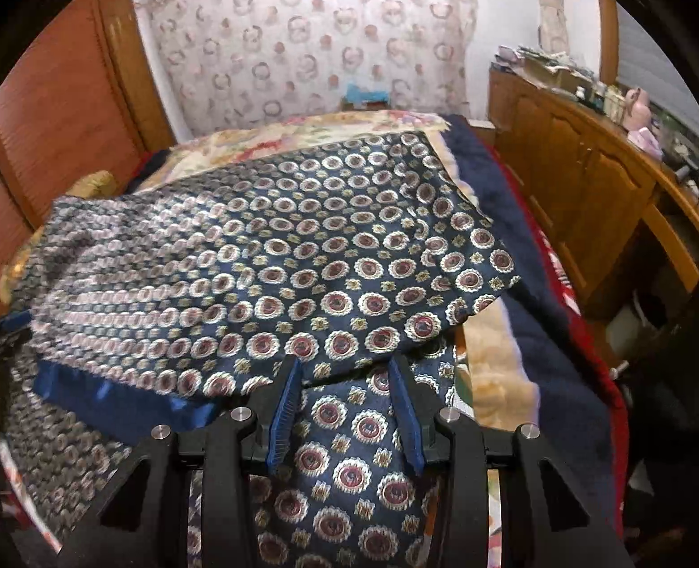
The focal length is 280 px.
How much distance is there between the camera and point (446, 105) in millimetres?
1572

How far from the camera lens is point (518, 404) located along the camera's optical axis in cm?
31.0

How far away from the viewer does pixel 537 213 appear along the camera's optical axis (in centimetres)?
120.5

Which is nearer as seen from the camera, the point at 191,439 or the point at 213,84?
the point at 191,439

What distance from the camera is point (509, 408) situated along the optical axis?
0.312 metres

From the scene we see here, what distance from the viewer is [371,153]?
21.9 cm

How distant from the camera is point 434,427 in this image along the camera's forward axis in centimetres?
7.2

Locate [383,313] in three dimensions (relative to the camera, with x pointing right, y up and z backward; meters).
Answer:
(0.017, -0.015, -0.137)

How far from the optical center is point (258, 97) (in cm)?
160.1

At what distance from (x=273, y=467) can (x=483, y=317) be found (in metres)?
0.441

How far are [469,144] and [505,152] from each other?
0.935 metres

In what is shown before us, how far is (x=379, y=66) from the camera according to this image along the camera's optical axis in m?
1.430

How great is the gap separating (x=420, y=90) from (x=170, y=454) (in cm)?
208.8

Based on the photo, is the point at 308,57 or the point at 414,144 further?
the point at 308,57

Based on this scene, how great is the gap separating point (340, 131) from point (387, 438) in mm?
1164

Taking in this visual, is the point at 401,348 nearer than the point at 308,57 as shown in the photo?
Yes

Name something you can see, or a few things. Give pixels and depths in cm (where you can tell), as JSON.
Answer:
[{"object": "navy blanket", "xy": [544, 308], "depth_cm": 40.0}, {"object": "wooden cabinet", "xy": [588, 174]}, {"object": "floral bedspread", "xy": [307, 125], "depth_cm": 111.7}]

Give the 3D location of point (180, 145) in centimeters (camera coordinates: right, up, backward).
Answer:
(-93.4, 78.2, -117.7)
